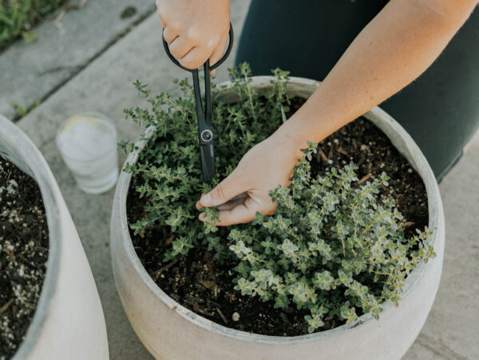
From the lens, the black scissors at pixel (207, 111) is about 33 inches away.
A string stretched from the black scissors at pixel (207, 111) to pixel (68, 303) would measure 11 inches.
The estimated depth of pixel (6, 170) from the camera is 30 inches.
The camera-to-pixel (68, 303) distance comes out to 26 inches.
